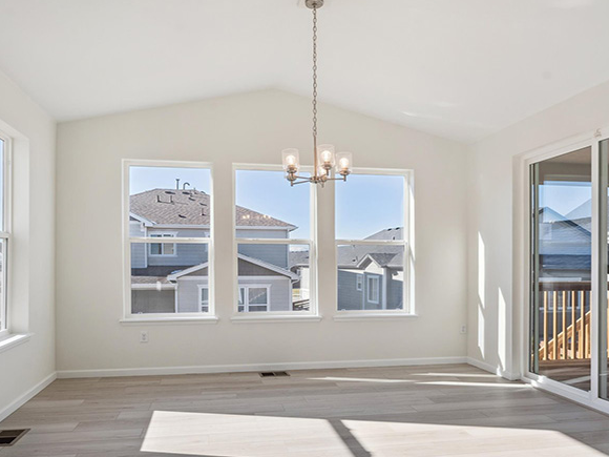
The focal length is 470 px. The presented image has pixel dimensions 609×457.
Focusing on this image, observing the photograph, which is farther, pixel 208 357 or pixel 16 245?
pixel 208 357

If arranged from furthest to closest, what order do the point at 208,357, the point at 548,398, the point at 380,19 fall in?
the point at 208,357, the point at 548,398, the point at 380,19

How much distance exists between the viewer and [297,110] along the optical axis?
17.6 ft

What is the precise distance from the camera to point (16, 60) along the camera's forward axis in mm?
3472

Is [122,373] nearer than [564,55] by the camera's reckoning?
No

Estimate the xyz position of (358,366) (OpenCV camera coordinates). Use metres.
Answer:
(0.60, 1.56, 5.34)

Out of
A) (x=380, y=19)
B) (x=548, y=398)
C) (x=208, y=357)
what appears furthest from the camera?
(x=208, y=357)

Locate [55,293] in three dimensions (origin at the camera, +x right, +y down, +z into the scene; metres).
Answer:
(-2.54, 0.66, 4.70)

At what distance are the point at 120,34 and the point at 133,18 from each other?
0.75 feet

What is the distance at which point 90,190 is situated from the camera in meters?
4.84

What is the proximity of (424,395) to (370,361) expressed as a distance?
1183 millimetres

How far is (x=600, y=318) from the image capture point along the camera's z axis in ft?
12.8

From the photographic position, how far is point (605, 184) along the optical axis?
12.8ft

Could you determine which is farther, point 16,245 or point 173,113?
point 173,113

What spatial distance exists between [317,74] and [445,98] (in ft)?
4.07

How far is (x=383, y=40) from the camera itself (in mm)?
3812

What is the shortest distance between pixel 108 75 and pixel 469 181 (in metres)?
4.02

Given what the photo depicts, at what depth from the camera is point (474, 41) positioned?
3.59m

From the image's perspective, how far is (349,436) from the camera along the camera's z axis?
3.23 meters

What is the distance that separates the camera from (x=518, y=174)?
4859 mm

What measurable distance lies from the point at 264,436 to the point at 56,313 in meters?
2.78

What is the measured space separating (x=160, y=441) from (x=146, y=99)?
3243 mm

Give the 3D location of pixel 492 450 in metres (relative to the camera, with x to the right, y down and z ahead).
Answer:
(1.20, 1.42, 3.04)
